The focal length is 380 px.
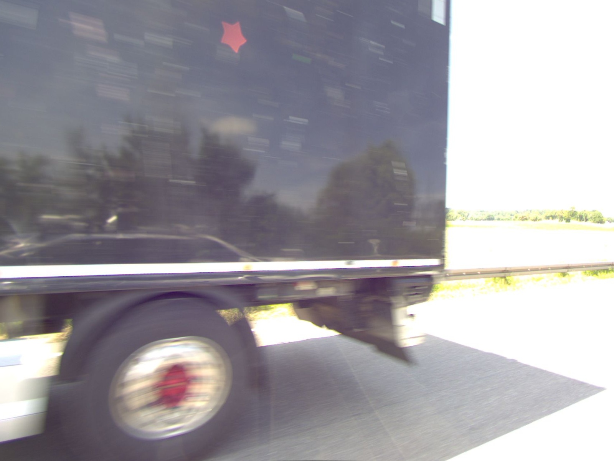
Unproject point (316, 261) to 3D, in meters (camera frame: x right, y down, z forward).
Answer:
(0.07, 0.22, 2.81)

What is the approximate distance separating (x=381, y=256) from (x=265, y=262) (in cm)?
105

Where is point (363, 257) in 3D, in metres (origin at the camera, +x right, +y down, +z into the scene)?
(0.46, 0.22, 3.06)

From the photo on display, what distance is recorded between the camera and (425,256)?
3428 mm

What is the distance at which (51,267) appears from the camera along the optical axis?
193cm

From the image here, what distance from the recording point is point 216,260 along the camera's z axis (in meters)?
2.42

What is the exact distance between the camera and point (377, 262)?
311cm

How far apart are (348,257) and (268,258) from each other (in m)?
0.70

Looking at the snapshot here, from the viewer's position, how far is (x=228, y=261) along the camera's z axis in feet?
8.11

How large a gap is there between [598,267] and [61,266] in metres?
18.4

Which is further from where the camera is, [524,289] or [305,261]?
[524,289]

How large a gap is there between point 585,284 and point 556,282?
2.42 ft

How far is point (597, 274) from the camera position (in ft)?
46.4

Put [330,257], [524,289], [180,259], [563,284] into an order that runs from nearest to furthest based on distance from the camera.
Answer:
[180,259] < [330,257] < [524,289] < [563,284]

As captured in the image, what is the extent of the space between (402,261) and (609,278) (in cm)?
1373

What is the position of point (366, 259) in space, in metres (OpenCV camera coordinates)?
(0.49, 0.23, 3.07)

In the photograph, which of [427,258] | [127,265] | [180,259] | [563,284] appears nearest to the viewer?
[127,265]

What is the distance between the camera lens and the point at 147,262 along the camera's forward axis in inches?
86.4

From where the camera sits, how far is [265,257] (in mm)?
2597

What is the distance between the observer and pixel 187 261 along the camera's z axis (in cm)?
231

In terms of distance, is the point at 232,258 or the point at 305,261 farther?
the point at 305,261

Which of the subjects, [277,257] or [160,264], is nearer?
[160,264]

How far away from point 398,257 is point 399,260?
0.08 ft
